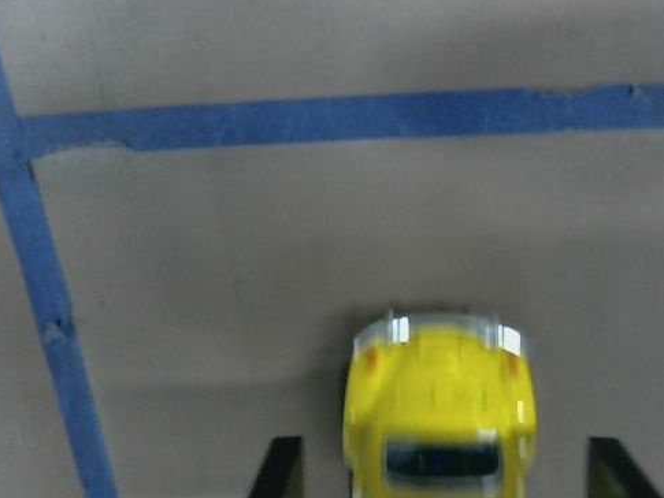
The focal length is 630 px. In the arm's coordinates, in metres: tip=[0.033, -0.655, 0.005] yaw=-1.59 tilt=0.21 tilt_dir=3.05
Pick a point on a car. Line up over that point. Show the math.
Car: at (438, 401)
Going straight down, the gripper lands at: (441, 466)
Gap right in the image ≈ -0.002 m
Gap up in the image ≈ 0.028 m
Image right, in the arm's axes = (cos(yaw), sin(yaw)) = (cos(-1.59), sin(-1.59)) = (-0.019, -1.000)
Image up, in the arm's axes = (-sin(yaw), cos(yaw)) = (1.000, -0.019)
Move = gap right × image right + gap up × image up = -0.002 × (-0.019, -1.000) + 0.028 × (1.000, -0.019) = (0.028, 0.001) m
Goal = tip + move = (0.033, -0.655) + (0.028, 0.001) = (0.061, -0.654) m
Length of the move = √(0.028² + 0.001²) = 0.028 m
Already lined up (within 0.02 m)? 0.028 ≥ 0.02, so no
